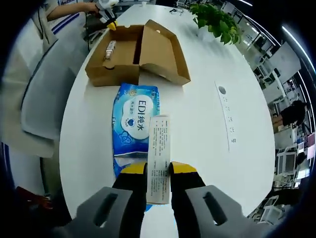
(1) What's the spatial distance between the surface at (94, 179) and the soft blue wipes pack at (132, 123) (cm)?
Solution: Roughly 18.9 centimeters.
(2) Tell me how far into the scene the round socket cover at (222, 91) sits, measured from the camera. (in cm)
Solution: Roughly 37.2 centimeters.
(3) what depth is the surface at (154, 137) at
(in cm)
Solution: Roughly 13.3 centimeters.
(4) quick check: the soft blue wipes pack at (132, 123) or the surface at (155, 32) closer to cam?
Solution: The soft blue wipes pack at (132, 123).
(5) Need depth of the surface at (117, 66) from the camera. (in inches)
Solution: Roughly 8.7 inches.
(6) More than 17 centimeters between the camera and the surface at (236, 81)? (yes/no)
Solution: Yes.
